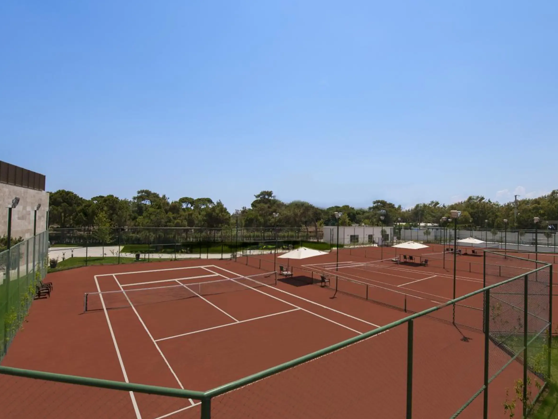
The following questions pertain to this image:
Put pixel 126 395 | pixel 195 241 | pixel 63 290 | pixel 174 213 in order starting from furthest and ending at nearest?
pixel 174 213
pixel 195 241
pixel 63 290
pixel 126 395

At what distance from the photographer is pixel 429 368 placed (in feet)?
29.7

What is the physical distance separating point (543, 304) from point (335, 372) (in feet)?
21.8

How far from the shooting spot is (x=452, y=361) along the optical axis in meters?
9.55

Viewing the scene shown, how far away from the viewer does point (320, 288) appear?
2088cm

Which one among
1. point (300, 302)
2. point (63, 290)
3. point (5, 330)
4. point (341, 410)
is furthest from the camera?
point (63, 290)

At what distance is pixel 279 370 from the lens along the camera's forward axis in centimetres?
277

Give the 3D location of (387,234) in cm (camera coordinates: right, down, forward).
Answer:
(1875, 439, 5452)

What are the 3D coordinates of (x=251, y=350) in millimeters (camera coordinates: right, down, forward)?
(-888, 4804, 11181)

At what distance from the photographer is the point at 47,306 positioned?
57.9 feet

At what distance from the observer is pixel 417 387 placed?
329 inches

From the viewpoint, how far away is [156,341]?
12423mm

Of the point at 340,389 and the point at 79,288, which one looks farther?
the point at 79,288

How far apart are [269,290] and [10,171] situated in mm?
25426

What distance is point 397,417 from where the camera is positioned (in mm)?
6840

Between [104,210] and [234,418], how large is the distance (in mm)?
64779

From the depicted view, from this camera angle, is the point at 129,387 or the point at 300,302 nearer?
the point at 129,387

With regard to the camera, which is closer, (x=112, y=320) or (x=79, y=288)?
(x=112, y=320)

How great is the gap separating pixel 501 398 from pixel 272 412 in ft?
17.8

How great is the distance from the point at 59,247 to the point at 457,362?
5488cm

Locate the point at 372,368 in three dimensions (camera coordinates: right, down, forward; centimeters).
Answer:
(265, 448, 893)

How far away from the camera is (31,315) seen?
15966 mm

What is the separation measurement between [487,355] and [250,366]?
6856 millimetres
